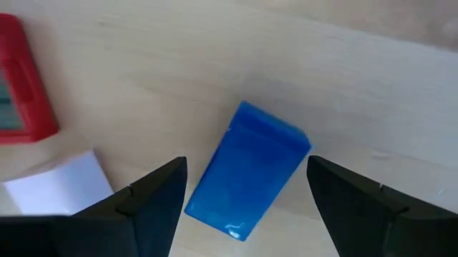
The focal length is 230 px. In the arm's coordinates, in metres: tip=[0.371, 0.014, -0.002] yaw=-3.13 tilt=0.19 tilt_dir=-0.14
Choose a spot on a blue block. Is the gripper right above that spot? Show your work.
Blue block: pixel (247, 168)
Where the gripper would land: (250, 166)
Error right in the image ≈ -0.001 m
Error up in the image ≈ 0.001 m
Image right, in the arm's axes = (cos(yaw), sin(yaw)) = (cos(-3.13), sin(-3.13)) = (-1.000, -0.012)
Image up, in the arm's axes = (-sin(yaw), cos(yaw)) = (0.012, -1.000)
Move = error right × image right + error up × image up = -0.001 × (-1.000, -0.012) + 0.001 × (0.012, -1.000) = (0.001, -0.001) m
New position = tip + move = (0.371, 0.014) + (0.001, -0.001) = (0.372, 0.013) m
Distance to move = √(0.001² + (-0.001)²) = 0.001 m
Lined up (within 0.02 m)? 0.001 < 0.02, so yes
